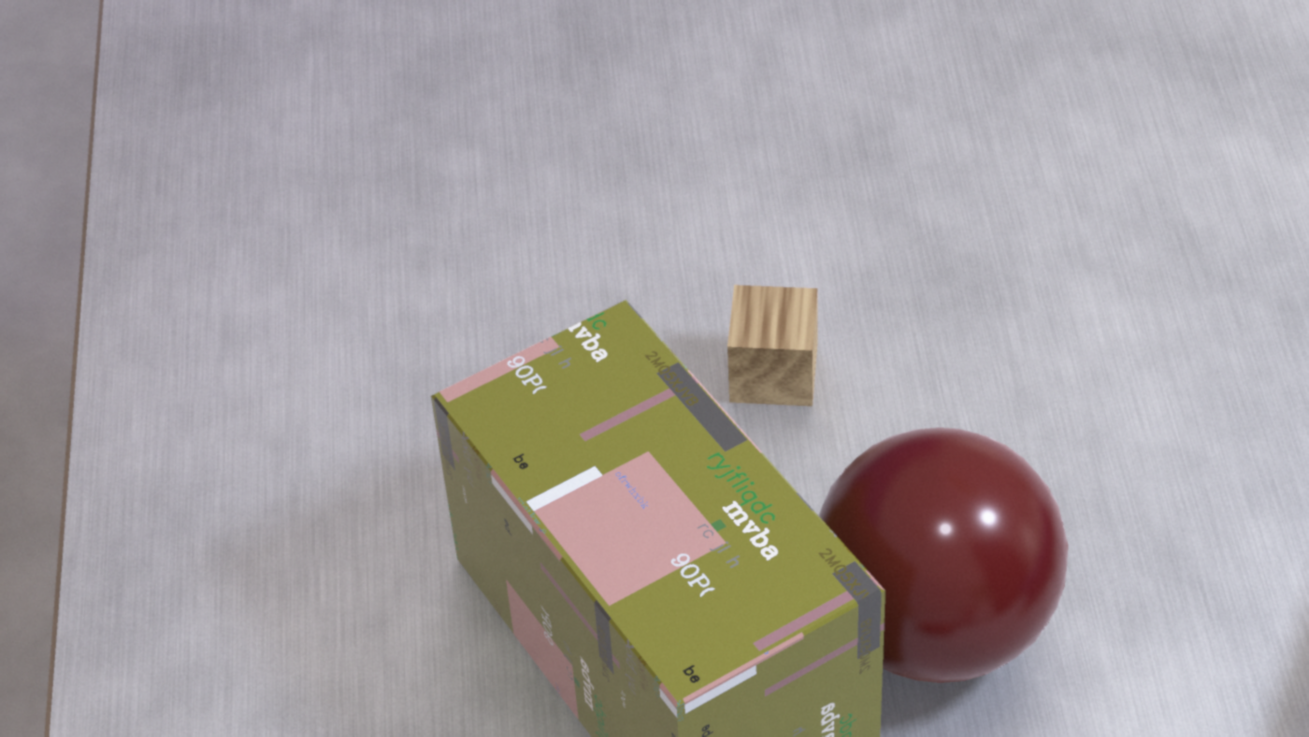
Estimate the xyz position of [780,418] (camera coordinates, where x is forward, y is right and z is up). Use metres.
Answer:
(0.826, 0.039, -0.016)

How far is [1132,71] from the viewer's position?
36.42 inches

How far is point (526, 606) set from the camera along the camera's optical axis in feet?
2.455

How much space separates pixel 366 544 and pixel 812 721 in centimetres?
16.3

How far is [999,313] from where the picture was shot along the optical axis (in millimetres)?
852

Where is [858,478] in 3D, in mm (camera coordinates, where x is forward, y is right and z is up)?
(728, 56, -30)

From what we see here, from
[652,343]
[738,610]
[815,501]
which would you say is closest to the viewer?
[738,610]

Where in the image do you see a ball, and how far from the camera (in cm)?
[952, 549], 70.8 cm

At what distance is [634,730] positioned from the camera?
0.709 meters

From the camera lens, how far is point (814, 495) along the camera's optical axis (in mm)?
805

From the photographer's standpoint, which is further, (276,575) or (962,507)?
(276,575)

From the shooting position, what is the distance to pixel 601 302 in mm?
863

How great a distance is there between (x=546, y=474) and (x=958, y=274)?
20.4 cm

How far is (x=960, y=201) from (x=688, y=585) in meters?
0.245

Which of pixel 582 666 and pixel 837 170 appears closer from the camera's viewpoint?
pixel 582 666

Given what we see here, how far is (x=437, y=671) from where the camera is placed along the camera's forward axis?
0.768m

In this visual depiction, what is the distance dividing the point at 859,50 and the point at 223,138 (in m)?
0.225

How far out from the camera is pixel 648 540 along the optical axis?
70.0cm
